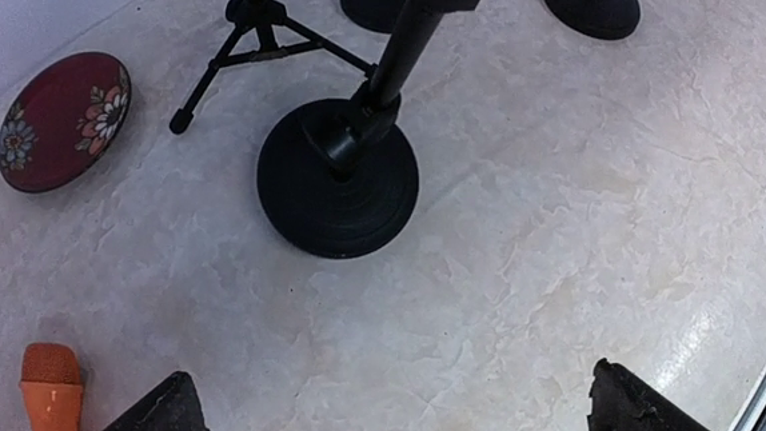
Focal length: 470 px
According to the wrist camera, the orange microphone sits relative to the claw's center line at 14.8 cm down.
The red plate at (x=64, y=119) sits 37.8 cm from the camera.
Depth-wise, along the approach, the orange microphone lies in front of the fingers by 8.3 cm.
For the fingers to line up with the red plate, the hand should shift 31.4 cm left.
